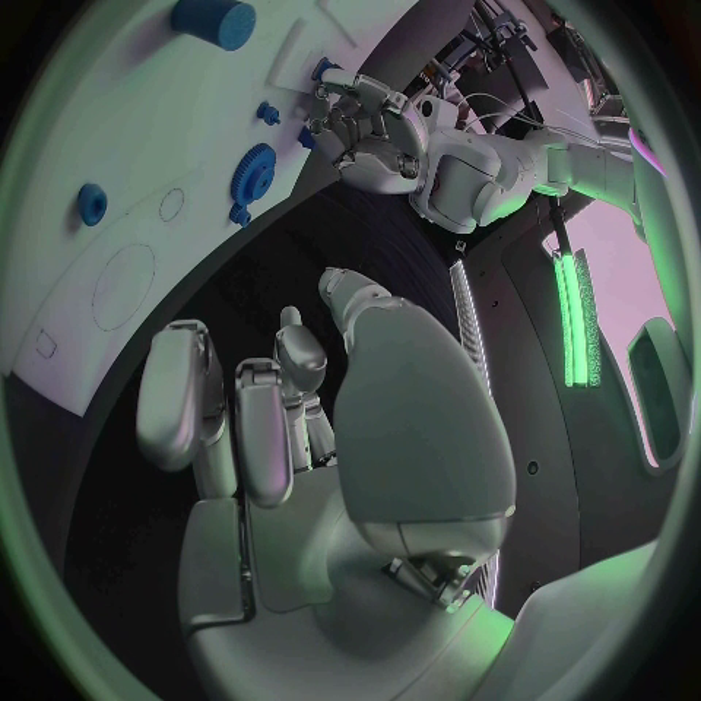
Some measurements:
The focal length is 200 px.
point (251, 196) distance to camera - 0.18 metres.
point (507, 310) vs point (209, 225) farther - Point (507, 310).
point (482, 327) distance to camera - 1.69 metres.
spatial distance point (456, 259) to point (209, 225) - 2.87 metres.
